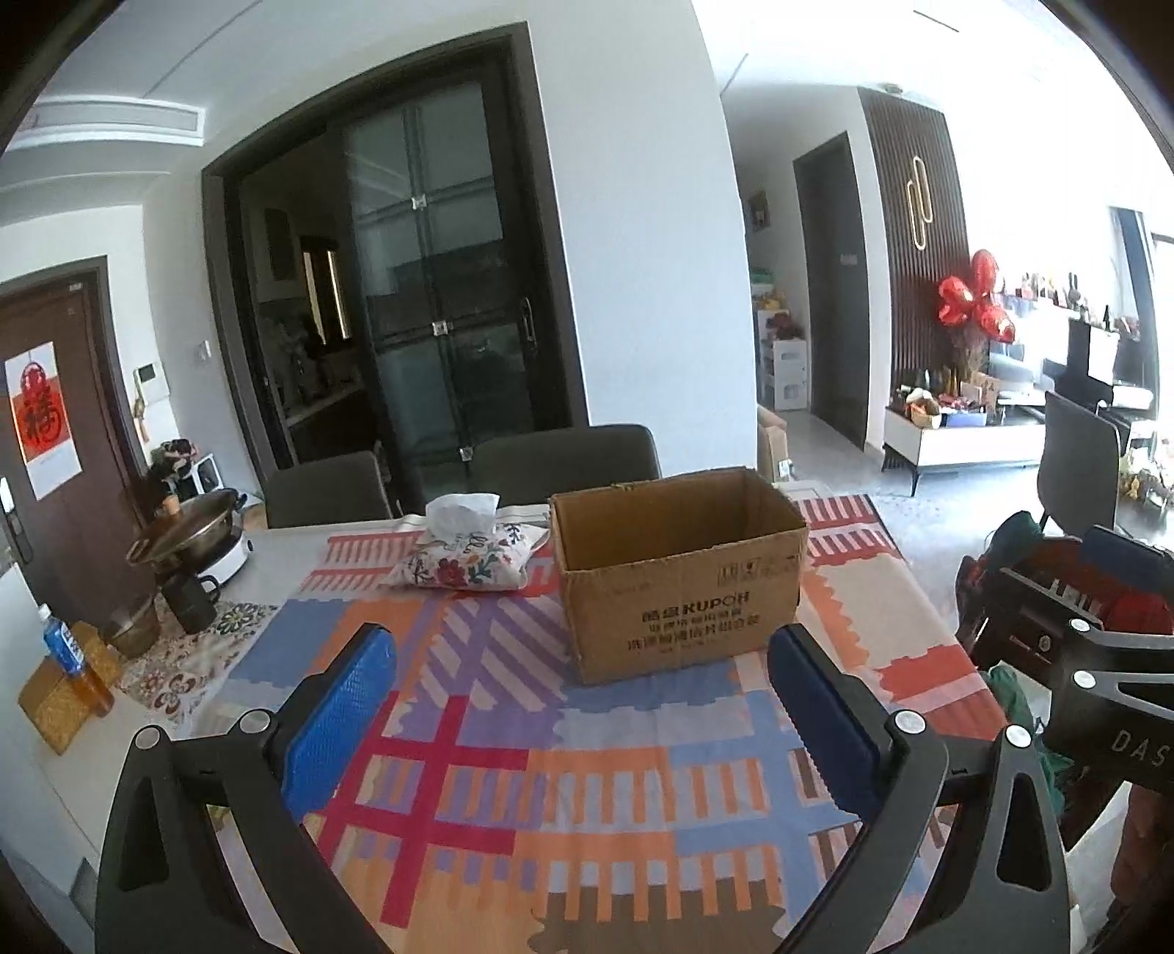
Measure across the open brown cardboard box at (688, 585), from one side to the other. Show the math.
True size ≈ 20.6 cm
Opposite edges: (668, 477), (703, 664)
Apparent size = √((703 − 668)² + (664 − 477)²) = 190 px
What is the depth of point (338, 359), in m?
3.128
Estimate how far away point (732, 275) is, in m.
1.296
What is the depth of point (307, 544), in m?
0.826
